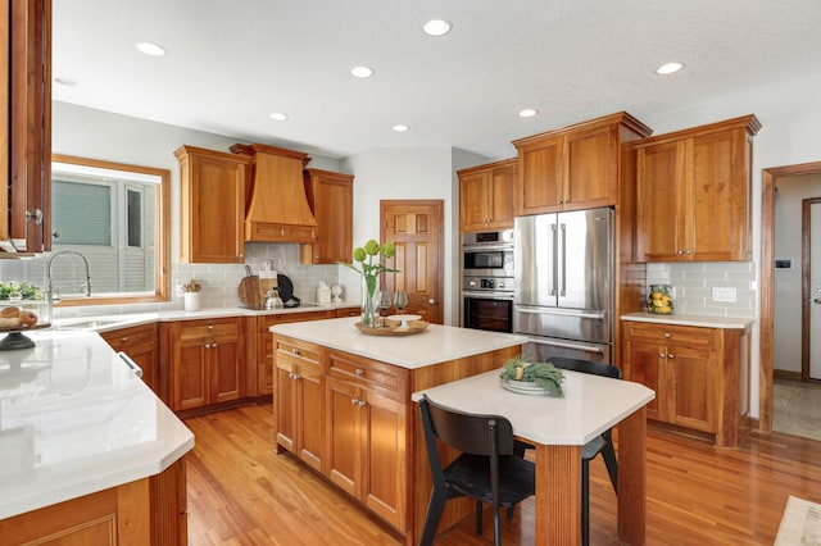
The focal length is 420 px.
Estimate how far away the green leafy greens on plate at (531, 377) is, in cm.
182.4
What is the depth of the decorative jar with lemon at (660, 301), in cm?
381.6
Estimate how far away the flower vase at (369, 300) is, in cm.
267.2
